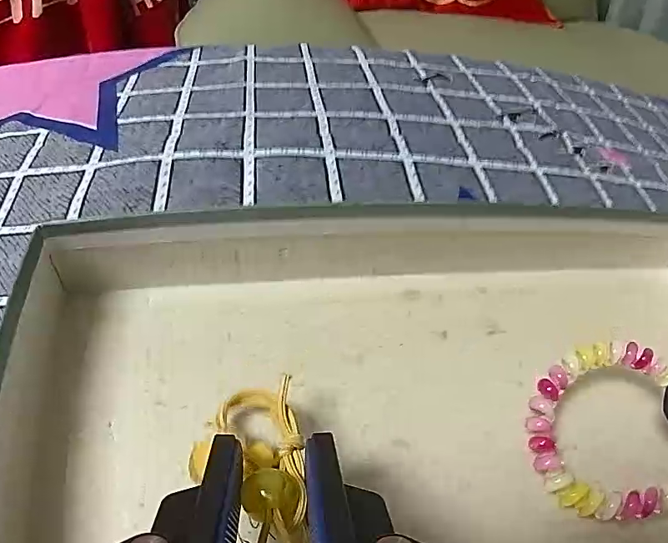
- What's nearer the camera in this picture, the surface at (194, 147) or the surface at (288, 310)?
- the surface at (288, 310)
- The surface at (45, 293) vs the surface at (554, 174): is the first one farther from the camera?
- no
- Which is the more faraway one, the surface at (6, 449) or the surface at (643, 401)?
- the surface at (643, 401)
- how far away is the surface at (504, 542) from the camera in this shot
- approximately 127 mm
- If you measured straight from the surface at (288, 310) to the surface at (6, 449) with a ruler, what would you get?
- approximately 102 mm
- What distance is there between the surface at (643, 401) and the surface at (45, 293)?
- approximately 217 mm
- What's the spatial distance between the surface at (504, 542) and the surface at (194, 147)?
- approximately 218 mm
